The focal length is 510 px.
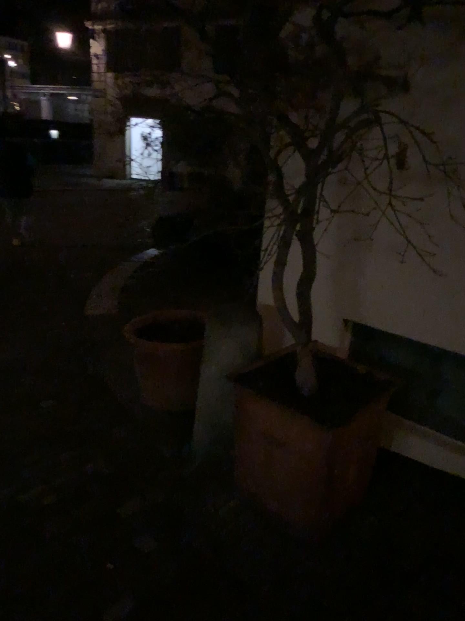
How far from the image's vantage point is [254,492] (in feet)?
6.90

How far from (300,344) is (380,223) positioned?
0.60 meters

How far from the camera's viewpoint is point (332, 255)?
231cm

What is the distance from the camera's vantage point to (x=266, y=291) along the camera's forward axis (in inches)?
102

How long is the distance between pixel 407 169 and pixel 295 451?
105 cm

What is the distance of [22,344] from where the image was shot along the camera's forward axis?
12.7ft

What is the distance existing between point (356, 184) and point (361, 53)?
2.08ft

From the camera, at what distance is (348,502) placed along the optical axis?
6.78ft

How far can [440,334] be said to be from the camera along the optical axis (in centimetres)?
206

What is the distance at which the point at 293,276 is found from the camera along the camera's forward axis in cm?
255

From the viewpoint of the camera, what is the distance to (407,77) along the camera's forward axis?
1.91m

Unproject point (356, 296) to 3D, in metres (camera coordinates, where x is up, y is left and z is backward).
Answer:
(0.03, -0.56, -2.31)

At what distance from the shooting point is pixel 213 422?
235 centimetres

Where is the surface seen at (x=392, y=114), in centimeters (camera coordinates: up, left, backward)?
(50, -43, -135)

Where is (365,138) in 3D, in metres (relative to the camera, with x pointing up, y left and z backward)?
(0.53, -0.43, -1.63)
